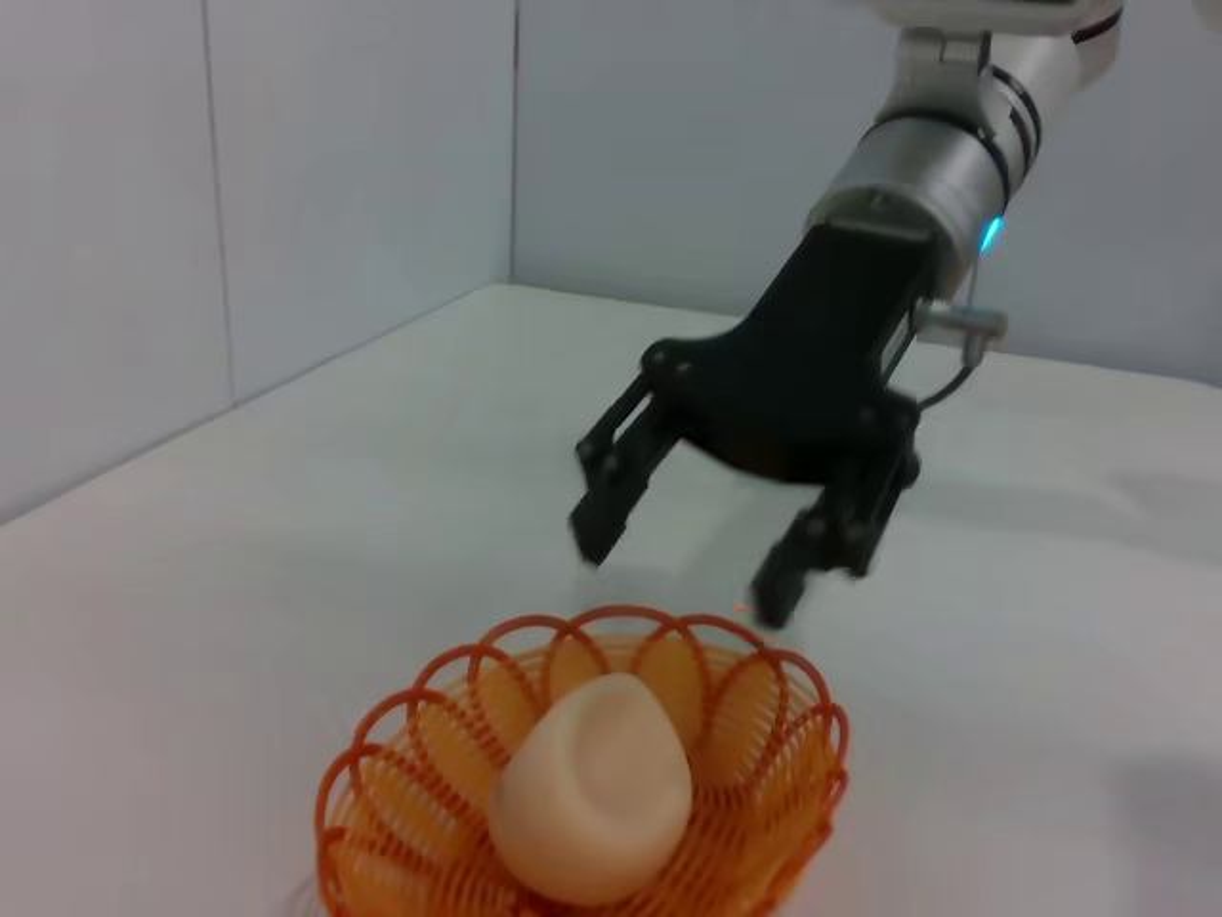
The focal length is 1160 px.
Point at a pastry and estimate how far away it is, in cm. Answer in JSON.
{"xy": [589, 793], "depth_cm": 31.9}
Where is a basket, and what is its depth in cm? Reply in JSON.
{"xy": [373, 765], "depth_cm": 33.6}
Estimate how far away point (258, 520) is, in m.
0.571
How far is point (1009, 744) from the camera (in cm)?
44.2
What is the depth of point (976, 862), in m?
0.381
